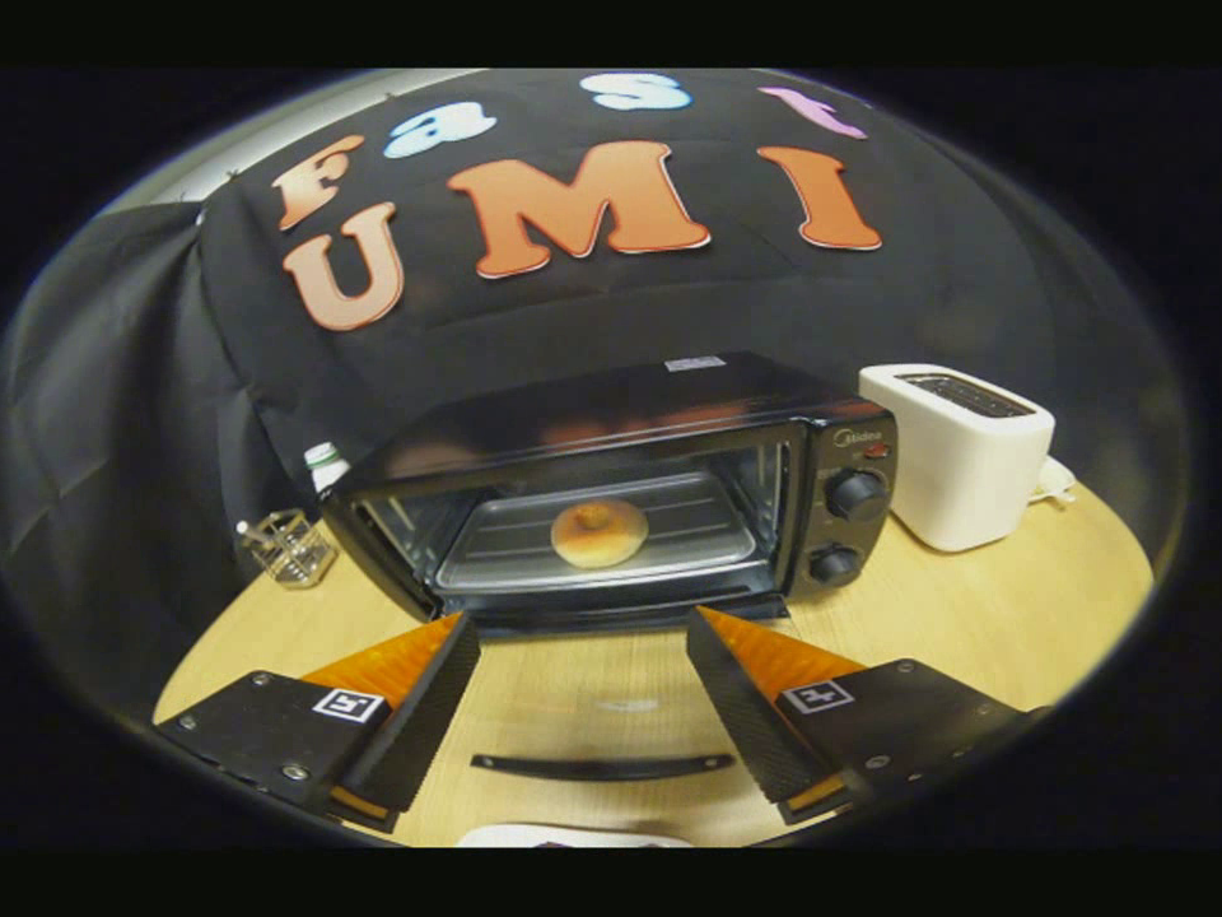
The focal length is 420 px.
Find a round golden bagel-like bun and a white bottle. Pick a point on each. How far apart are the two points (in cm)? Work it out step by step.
Round golden bagel-like bun: pixel (598, 533), depth ~ 30.0 cm
White bottle: pixel (326, 465), depth ~ 39.6 cm
Offset in the image plane ~ 29.7 cm
Depth offset = 39.6 - 30.0 = 9.6 cm
Distance = sqrt(offset in the image plane**2 + depth offset**2) = sqrt(29.7**2 + 9.6**2) = 31.2 cm
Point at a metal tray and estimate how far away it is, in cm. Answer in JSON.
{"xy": [517, 549], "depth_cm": 33.2}
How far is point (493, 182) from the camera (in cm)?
46.2
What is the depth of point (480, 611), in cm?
31.5
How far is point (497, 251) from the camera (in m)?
0.529
